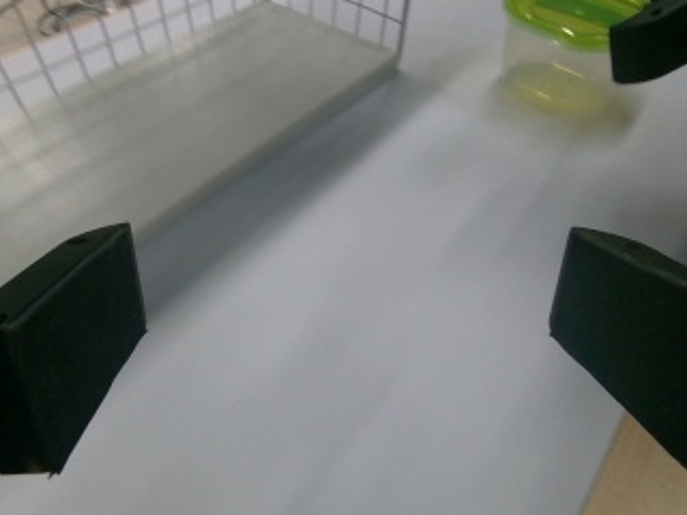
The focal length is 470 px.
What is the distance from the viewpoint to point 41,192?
0.864 feet

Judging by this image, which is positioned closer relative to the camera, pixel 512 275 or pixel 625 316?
pixel 625 316

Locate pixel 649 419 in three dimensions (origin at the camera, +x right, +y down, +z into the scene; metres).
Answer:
(0.051, 0.027, 0.080)

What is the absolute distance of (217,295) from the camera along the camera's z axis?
24.4 centimetres

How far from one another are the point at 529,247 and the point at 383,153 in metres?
0.114

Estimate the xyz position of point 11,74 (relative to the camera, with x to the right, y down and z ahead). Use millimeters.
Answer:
(-268, -148, 358)

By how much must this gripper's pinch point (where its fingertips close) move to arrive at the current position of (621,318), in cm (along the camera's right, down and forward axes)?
(5.1, 1.5, -2.3)

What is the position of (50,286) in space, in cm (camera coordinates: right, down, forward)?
(-4.4, 0.4, 6.8)

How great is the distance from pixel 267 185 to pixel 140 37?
21.5cm

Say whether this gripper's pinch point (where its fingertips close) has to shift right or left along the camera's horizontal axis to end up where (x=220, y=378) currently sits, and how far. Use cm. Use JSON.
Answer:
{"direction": "left", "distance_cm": 5.6}

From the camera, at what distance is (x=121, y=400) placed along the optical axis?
0.669 ft

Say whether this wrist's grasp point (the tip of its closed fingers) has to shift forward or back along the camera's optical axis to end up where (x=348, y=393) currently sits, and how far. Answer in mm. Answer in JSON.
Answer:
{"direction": "forward", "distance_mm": 107}

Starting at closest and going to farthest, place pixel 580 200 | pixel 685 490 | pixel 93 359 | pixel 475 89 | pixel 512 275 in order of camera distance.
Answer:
pixel 93 359 < pixel 685 490 < pixel 512 275 < pixel 580 200 < pixel 475 89

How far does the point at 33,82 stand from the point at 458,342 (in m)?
0.366

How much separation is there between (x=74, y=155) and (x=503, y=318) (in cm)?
27.5

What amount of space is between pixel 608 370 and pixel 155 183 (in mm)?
254

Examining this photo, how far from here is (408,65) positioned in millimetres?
400

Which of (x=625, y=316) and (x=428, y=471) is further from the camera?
(x=428, y=471)

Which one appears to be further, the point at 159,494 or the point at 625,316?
the point at 159,494

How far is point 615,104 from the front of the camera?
0.382 m

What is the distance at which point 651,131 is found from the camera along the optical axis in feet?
1.184

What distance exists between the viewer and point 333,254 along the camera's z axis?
26.6 centimetres

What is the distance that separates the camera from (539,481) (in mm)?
197

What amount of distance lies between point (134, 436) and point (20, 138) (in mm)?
221

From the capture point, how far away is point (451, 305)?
249 mm

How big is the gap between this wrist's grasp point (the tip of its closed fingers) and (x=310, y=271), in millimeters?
151

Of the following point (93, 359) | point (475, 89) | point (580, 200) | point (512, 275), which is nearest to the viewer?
point (93, 359)
